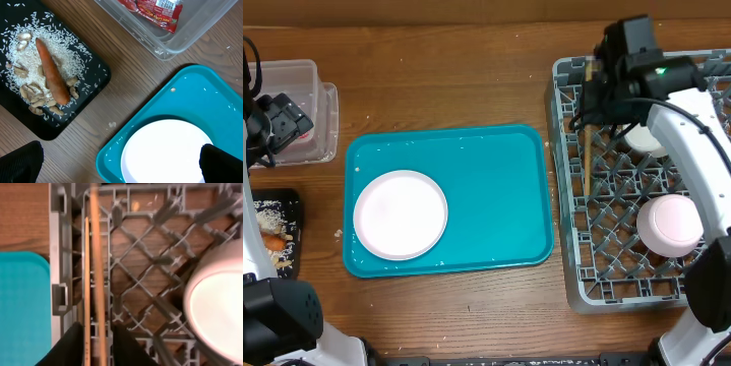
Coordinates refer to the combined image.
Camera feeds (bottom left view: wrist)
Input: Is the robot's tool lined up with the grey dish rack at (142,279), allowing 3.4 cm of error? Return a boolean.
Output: False
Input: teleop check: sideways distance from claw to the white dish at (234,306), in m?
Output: It's 0.115 m to the right.
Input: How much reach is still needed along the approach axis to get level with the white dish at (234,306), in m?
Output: 0.048 m.
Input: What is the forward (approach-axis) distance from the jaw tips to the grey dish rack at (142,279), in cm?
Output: Roughly 14.6 cm.
